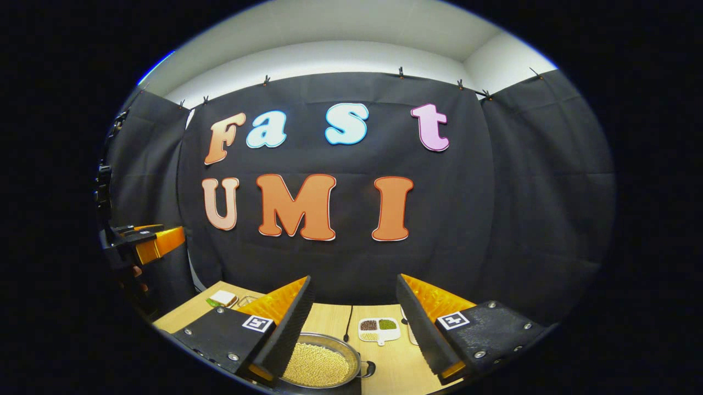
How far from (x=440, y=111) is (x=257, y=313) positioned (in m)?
0.984

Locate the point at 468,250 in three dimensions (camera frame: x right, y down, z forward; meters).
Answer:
(0.614, 0.293, 0.750)

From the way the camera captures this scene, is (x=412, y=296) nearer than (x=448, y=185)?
Yes

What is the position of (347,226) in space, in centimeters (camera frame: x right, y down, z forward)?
(-1.8, 11.1, 68.9)

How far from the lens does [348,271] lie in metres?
0.713

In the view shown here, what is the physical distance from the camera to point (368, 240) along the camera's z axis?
2.297 feet

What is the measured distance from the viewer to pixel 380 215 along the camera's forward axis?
0.690 m

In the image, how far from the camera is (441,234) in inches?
28.42

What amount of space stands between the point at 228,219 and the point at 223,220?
0.038 m

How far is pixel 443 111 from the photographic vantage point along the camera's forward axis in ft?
2.258

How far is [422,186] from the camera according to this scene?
2.274ft

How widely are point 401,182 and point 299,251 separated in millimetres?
532

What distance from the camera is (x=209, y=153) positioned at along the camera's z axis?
2.191 feet

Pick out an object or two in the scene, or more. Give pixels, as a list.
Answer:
- table (384, 365)

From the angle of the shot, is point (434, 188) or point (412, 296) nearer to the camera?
point (412, 296)

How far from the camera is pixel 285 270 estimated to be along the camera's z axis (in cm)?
70.8

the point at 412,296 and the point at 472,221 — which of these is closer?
the point at 412,296

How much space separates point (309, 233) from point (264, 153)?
1.426ft
